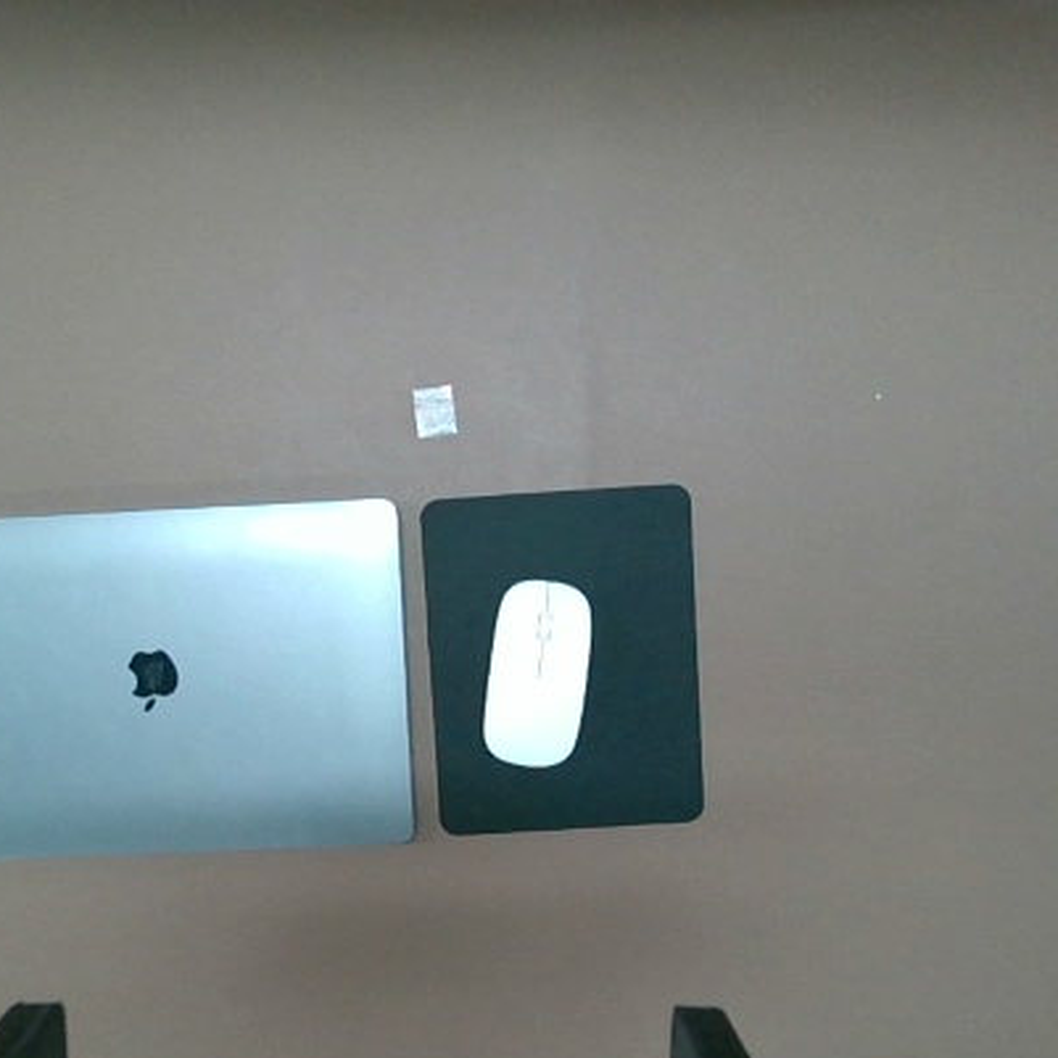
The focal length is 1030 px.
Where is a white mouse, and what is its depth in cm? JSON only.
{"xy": [542, 634], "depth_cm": 62.4}
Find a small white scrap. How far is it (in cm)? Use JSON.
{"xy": [436, 407], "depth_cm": 61.5}
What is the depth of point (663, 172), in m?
0.601
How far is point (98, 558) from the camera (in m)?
0.622
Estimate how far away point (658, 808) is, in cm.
63.1
